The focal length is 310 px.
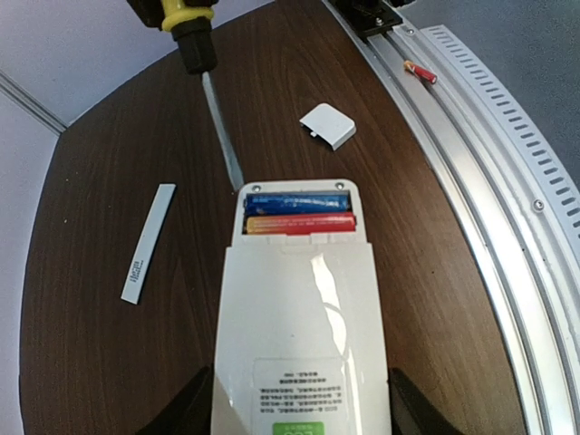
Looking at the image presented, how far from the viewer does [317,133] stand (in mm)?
301

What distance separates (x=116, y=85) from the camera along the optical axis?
1.966ft

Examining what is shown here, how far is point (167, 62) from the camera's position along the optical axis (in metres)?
0.518

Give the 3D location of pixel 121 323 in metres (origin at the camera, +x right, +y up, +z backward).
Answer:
(-0.206, -0.113, -0.304)

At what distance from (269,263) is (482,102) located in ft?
0.960

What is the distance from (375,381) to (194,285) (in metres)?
0.245

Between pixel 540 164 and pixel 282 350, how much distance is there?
0.924ft

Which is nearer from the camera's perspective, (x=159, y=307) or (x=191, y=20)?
(x=191, y=20)

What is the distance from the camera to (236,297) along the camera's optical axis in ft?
0.327

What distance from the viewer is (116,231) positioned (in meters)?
0.364

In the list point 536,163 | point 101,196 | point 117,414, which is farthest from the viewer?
point 101,196

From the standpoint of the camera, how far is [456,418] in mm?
175

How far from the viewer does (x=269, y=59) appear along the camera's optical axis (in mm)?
399

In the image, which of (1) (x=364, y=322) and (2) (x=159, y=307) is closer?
(1) (x=364, y=322)

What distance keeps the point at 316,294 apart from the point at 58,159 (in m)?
0.742

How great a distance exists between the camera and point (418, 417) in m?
0.062

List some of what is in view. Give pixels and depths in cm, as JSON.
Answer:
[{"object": "white strip", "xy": [148, 243], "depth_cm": 32.9}, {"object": "metal rail", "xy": [471, 180], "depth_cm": 24.0}, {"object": "small white cover", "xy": [328, 124], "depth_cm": 30.1}]

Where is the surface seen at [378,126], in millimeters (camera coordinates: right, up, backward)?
(82, 102, -293)
